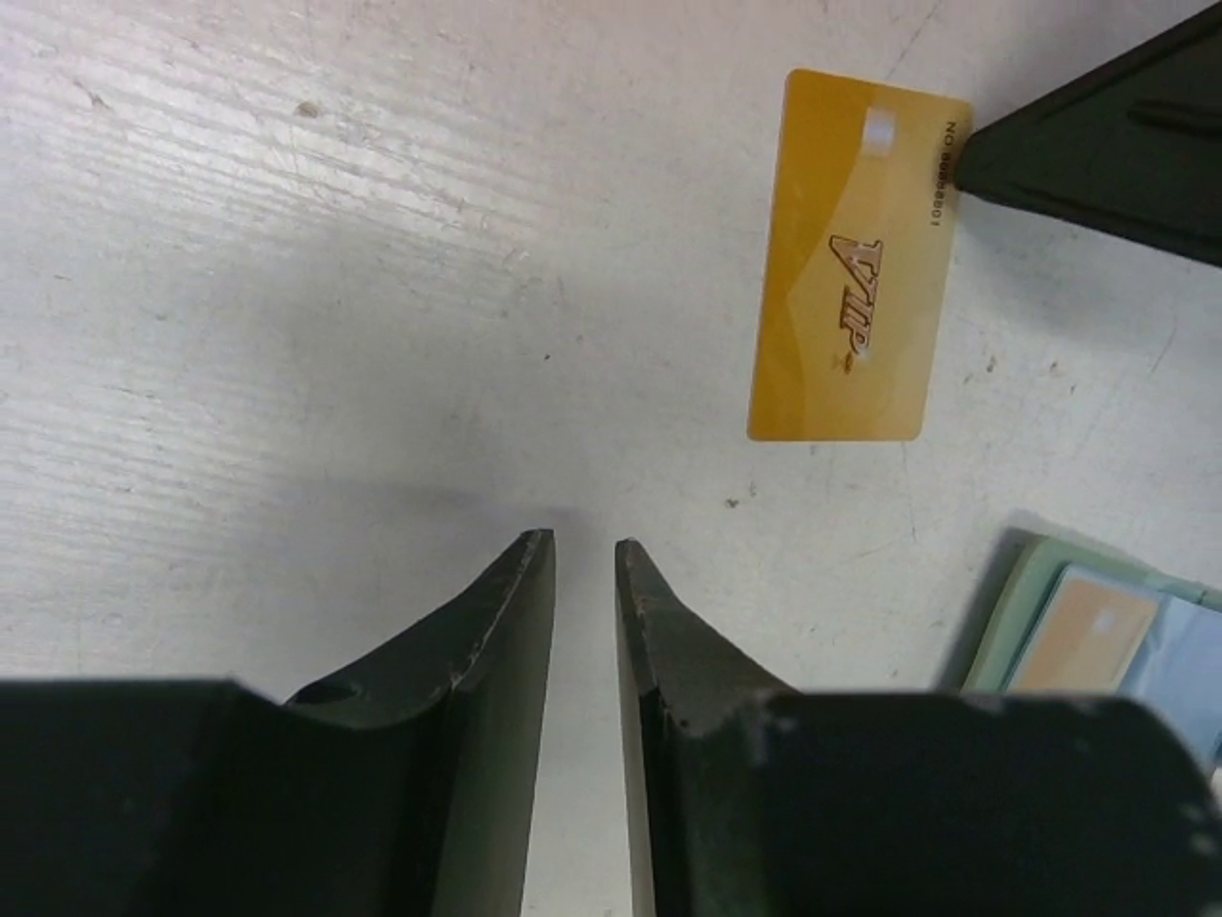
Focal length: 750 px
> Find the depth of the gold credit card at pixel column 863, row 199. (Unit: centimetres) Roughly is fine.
I'd say 18 cm.
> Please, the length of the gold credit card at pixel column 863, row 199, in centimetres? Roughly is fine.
Probably 8 cm.
